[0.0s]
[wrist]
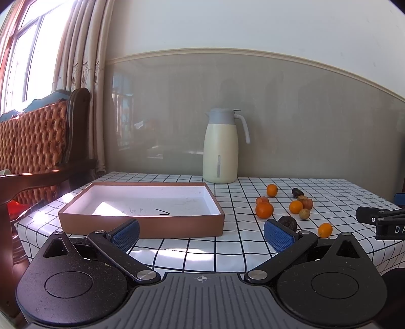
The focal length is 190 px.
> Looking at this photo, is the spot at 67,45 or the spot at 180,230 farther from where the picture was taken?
That's the spot at 67,45.
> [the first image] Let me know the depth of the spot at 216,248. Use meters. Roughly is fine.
0.31 m, roughly.
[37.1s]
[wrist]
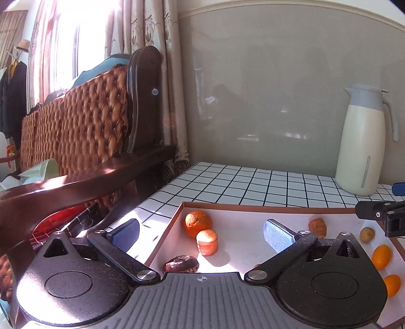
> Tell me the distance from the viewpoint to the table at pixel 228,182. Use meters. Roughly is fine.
The depth is 0.47 m.
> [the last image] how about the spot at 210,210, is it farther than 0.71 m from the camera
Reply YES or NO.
NO
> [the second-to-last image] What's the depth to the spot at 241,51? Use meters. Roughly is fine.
About 0.70 m.
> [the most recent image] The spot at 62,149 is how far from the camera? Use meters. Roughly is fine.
Depth: 0.66 m.
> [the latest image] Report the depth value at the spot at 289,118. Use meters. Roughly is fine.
0.50 m from the camera.
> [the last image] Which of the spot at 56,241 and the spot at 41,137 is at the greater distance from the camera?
That would be the spot at 41,137.
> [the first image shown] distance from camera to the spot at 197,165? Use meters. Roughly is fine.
Maybe 0.83 m.
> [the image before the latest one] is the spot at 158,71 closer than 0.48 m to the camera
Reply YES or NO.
NO
